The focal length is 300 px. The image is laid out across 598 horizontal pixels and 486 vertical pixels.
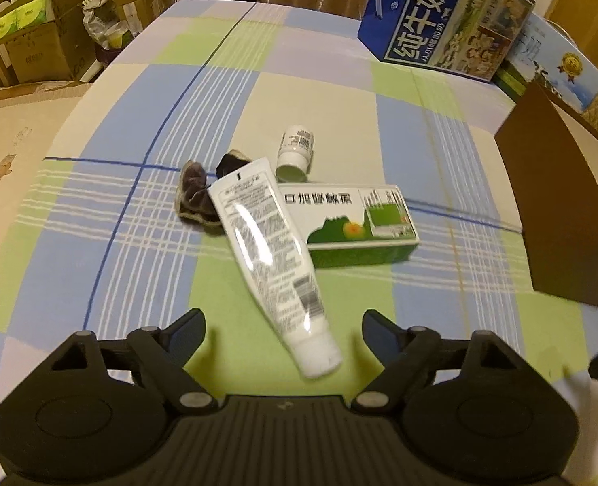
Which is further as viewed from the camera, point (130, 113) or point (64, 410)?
point (130, 113)

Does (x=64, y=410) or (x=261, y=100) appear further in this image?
(x=261, y=100)

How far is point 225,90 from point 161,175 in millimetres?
132

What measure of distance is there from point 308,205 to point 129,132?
194 millimetres

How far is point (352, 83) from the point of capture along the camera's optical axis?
1.128 ft

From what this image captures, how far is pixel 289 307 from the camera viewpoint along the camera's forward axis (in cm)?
17.2

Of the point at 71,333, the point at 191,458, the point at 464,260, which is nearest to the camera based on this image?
the point at 191,458

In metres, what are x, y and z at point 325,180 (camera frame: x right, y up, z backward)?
(0.023, 0.055, -0.260)

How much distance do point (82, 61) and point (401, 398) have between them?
1231mm

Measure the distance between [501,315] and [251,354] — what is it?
8.74 inches

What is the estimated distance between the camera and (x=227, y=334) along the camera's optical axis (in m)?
0.19

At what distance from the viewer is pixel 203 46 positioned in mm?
339

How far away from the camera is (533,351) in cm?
21.5

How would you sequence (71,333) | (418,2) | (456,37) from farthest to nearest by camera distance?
(456,37), (418,2), (71,333)

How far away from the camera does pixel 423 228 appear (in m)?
0.26

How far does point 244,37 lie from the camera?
365 millimetres

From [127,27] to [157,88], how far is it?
73.9 centimetres

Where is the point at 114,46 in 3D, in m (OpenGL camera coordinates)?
(-0.585, 0.633, -0.683)

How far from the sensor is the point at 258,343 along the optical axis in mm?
187

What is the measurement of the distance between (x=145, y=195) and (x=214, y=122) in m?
0.10

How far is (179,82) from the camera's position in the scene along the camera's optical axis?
0.29 metres

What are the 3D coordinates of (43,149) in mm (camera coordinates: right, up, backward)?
(-649, 238, -537)
